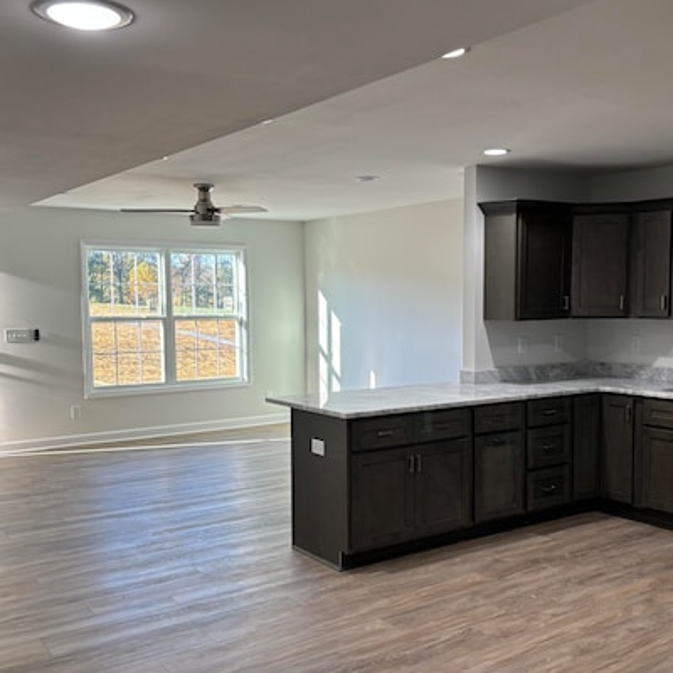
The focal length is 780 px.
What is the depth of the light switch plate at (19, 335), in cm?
773.0
